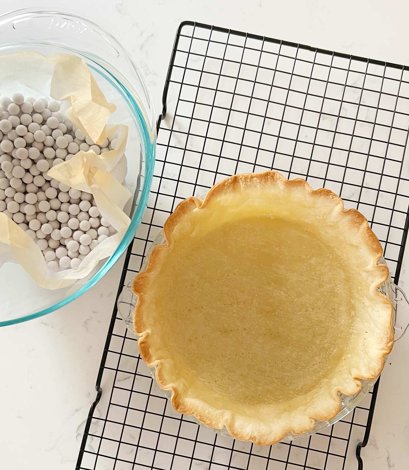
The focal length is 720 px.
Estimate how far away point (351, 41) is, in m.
0.743
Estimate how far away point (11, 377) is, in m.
0.735
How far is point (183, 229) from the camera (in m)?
0.647
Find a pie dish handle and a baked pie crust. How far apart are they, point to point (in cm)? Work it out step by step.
Pie dish handle: at (127, 305), depth ≈ 68.1 cm
Baked pie crust: at (263, 306), depth ≈ 69.3 cm
Difference across the image ≈ 12.9 cm
Depth difference = 69.3 − 68.1 = 1.2 cm
Straight-line distance = √(difference across the image² + depth difference²) = √(12.9² + 1.2²) = 13.0 cm
